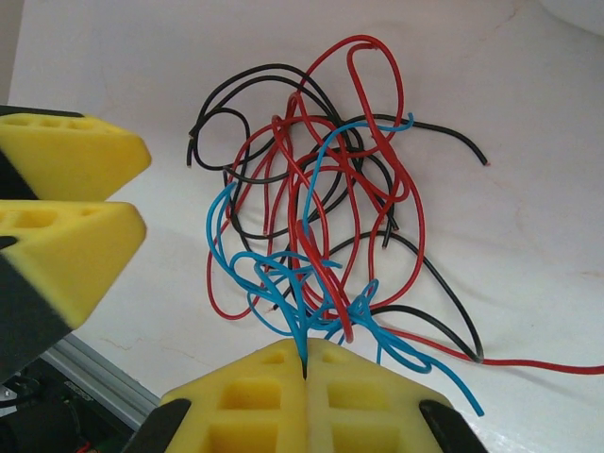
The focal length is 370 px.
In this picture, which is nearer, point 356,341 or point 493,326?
point 493,326

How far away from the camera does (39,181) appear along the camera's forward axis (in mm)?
167

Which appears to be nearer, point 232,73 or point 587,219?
point 587,219

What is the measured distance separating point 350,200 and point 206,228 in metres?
0.123

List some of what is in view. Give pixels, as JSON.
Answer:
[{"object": "blue cable", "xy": [299, 327]}]

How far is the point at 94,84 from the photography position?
0.390 meters

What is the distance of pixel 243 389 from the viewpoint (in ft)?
0.238

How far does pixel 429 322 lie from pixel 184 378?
217mm

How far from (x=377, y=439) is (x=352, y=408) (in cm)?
1.5

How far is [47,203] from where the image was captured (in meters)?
0.116

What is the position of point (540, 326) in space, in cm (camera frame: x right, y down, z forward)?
(13.1, 5.4, 20.1)

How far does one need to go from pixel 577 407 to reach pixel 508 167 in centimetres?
13.2

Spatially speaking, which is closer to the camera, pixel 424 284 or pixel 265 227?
pixel 424 284

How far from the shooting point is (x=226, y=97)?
0.963ft

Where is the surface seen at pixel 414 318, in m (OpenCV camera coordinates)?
(0.072, 0.058, 0.232)

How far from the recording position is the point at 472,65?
0.219m

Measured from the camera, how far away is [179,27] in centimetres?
33.2

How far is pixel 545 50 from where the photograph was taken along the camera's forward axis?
20.2 centimetres
